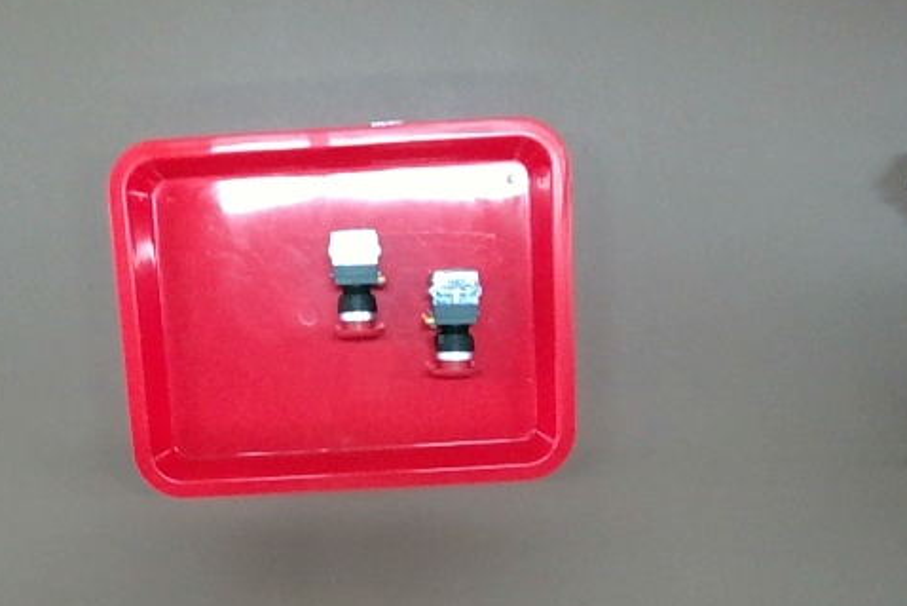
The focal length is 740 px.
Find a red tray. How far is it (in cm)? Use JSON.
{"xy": [249, 397], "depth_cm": 57.7}
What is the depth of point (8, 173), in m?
0.56
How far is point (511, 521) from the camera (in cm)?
58.9
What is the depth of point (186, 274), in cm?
56.4
